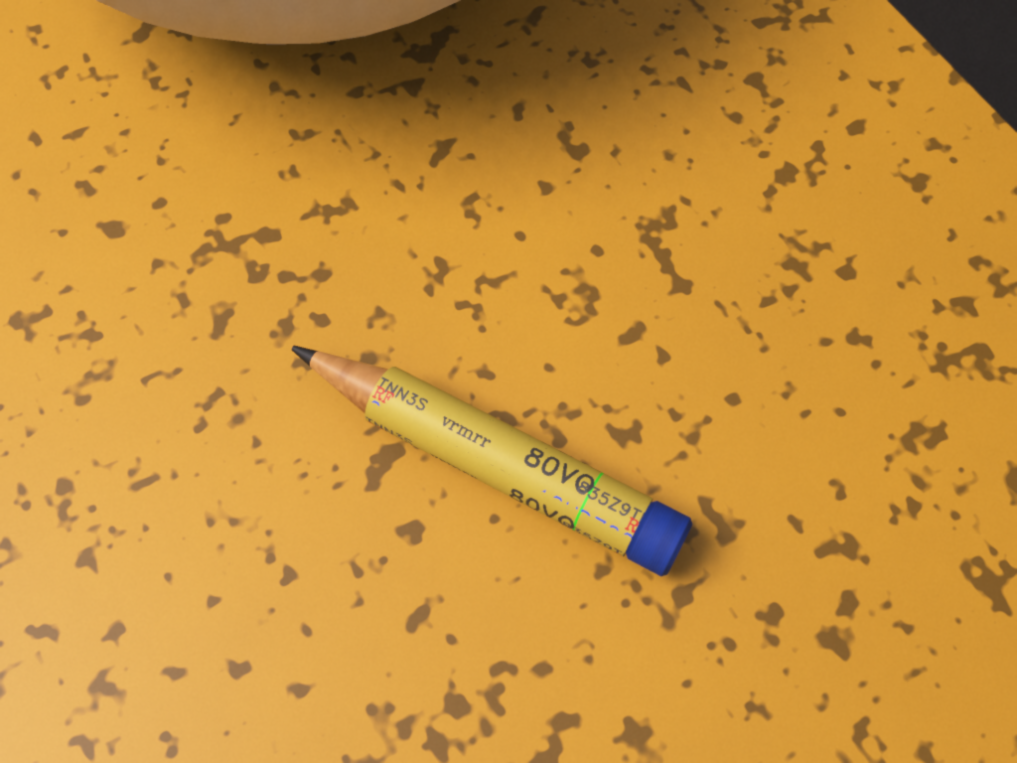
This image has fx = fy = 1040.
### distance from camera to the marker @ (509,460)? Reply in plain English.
Approximately 22.5 cm.

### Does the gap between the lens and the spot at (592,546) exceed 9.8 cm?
Yes

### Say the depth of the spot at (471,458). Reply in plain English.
22.7 cm, roughly.

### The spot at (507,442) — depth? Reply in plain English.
22.6 cm or so.

